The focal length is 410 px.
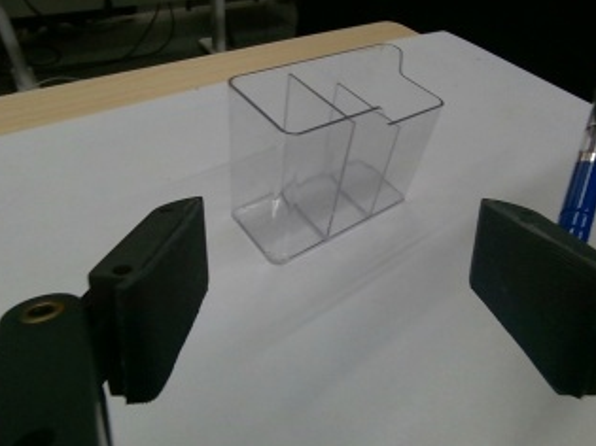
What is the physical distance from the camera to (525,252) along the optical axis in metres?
0.086

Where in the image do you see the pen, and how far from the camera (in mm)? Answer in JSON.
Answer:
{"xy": [587, 172], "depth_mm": 160}

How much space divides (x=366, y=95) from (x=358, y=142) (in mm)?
81

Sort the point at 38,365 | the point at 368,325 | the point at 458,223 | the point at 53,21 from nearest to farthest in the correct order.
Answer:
the point at 38,365 → the point at 368,325 → the point at 458,223 → the point at 53,21

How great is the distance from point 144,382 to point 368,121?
0.595 feet

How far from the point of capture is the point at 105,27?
1879 mm

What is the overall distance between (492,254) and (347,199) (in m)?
0.170

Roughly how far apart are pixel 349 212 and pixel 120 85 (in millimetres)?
300

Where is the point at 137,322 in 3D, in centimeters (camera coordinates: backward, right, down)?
(-7.1, -2.7, 1.7)

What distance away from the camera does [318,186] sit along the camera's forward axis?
0.771ft

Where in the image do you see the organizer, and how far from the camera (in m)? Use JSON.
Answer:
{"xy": [330, 155], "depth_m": 0.222}

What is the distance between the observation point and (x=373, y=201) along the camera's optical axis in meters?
0.291

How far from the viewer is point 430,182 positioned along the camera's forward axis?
341 millimetres

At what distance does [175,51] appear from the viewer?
1.788m

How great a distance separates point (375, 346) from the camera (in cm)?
23.3

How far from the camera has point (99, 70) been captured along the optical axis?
1620 mm

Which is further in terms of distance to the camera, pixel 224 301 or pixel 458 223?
pixel 458 223

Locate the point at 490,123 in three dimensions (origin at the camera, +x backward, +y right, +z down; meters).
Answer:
(-0.419, 0.201, -0.104)

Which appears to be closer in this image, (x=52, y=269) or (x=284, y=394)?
(x=284, y=394)
